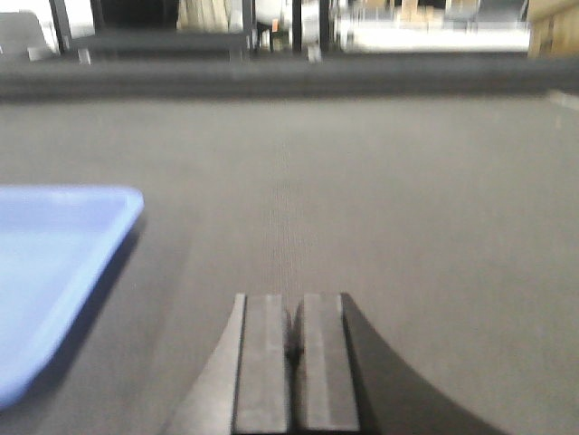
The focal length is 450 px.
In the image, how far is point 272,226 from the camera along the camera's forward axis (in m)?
0.440

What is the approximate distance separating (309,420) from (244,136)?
2.133ft

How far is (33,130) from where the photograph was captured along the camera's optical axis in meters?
0.763

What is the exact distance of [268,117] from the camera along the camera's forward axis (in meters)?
0.807

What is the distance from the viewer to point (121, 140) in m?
0.688

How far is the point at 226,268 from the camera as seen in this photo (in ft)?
1.234

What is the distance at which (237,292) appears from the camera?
1.142 feet

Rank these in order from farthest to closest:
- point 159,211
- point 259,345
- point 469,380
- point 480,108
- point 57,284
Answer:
point 480,108 → point 159,211 → point 57,284 → point 469,380 → point 259,345

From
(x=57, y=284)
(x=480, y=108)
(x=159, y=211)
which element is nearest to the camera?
(x=57, y=284)

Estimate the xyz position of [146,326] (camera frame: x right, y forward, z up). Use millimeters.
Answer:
(-99, 309, -86)

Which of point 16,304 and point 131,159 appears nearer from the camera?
point 16,304

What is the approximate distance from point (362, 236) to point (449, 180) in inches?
7.04

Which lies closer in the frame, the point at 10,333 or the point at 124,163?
the point at 10,333

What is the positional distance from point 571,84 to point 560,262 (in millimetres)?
726

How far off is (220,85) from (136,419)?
0.783 metres

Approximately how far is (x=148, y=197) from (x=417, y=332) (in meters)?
0.330

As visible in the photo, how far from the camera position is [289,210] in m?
0.472

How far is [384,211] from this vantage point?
46.3 cm

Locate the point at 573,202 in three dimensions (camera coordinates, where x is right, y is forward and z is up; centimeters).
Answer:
(30.1, 47.3, 0.0)

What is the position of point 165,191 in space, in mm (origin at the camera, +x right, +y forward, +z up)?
(-144, 517, 13)

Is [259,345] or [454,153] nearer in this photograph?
[259,345]

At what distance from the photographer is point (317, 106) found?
2.861 feet

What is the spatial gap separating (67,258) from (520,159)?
0.547m
